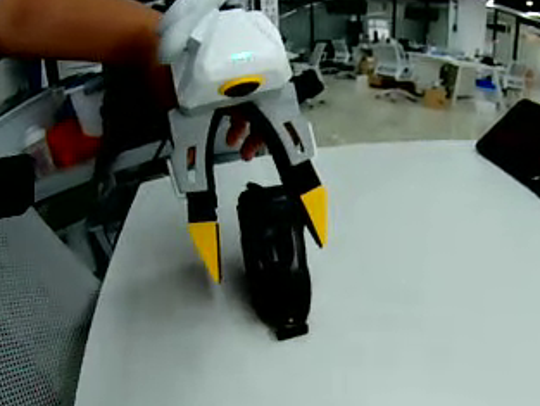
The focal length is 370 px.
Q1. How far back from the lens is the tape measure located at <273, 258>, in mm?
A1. 252 millimeters.

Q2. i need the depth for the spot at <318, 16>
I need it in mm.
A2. 5446 millimeters.

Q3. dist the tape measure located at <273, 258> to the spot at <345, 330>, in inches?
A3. 2.9 inches.

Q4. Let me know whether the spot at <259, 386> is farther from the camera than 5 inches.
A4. Yes.

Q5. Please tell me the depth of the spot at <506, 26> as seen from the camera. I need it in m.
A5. 4.465 meters.

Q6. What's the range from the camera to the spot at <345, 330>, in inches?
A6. 9.6 inches.

